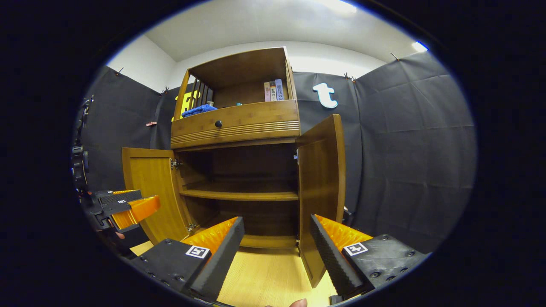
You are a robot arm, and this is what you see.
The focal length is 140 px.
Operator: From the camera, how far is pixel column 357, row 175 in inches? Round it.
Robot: ~40 in.
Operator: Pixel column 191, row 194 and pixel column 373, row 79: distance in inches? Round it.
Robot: ~65 in.
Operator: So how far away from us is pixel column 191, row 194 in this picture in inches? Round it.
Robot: ~20 in.
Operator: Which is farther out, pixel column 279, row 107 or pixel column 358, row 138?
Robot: Pixel column 358, row 138.
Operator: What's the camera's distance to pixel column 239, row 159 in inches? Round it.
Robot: ~34 in.
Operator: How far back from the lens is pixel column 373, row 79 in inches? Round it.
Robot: ~32 in.
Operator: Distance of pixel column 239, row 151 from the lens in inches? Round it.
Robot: ~34 in.
